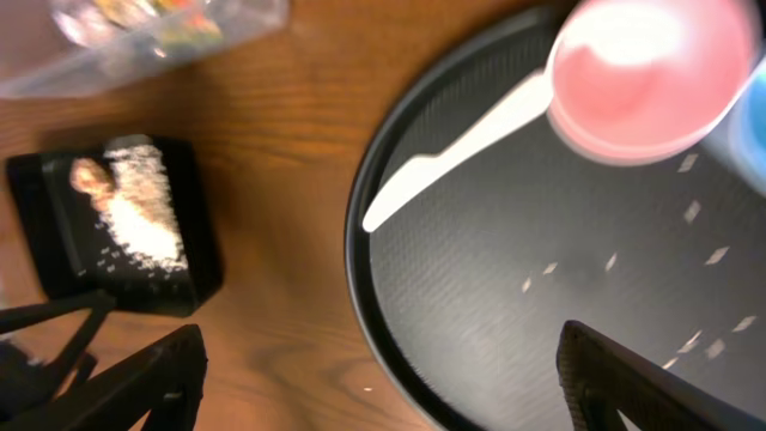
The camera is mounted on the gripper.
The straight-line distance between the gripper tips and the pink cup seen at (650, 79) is 9.6 inches.
